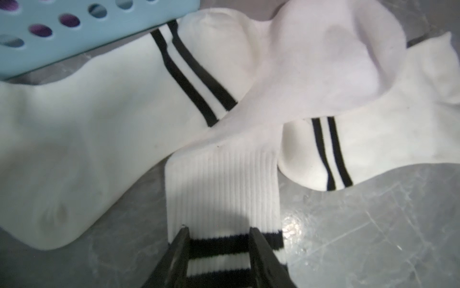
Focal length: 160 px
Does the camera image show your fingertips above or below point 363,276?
above
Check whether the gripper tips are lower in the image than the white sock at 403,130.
yes
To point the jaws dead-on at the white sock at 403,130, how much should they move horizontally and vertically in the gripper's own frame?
12.6 centimetres right and 4.6 centimetres up
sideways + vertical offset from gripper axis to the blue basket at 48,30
10.4 centimetres left and 10.2 centimetres up
